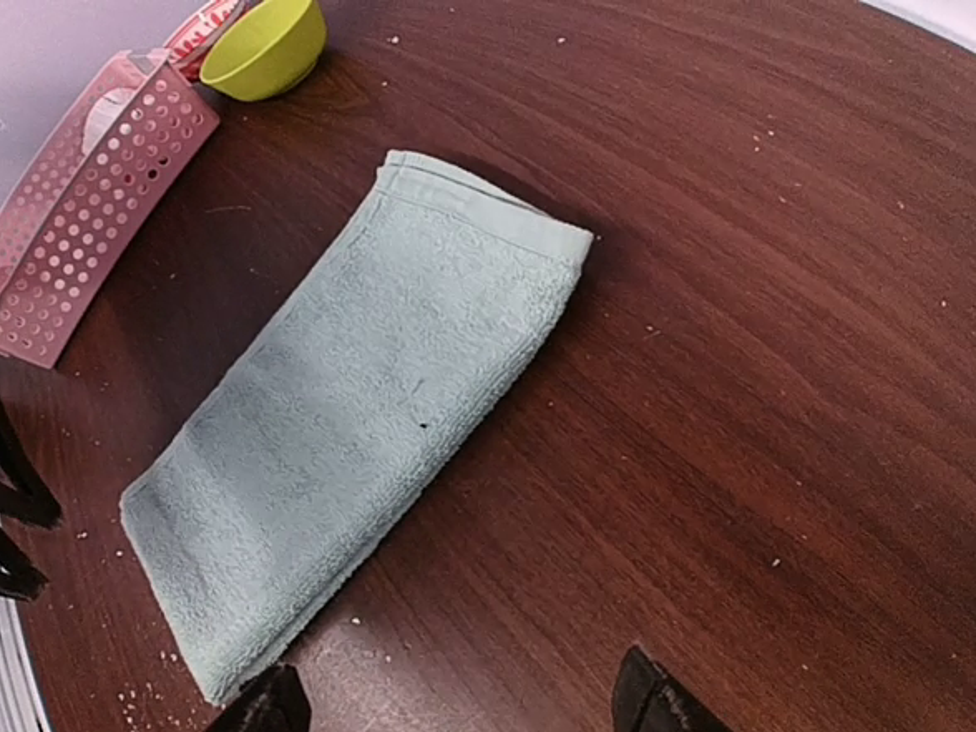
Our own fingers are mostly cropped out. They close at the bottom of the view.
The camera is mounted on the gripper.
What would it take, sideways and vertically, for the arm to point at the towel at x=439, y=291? 0.8 cm to the left, then 3.2 cm up.
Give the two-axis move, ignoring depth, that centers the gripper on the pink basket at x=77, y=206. 29.9 cm to the left, then 7.9 cm up.
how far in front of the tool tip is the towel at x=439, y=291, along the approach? 17.4 cm.
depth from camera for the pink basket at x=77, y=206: 35.9 cm.
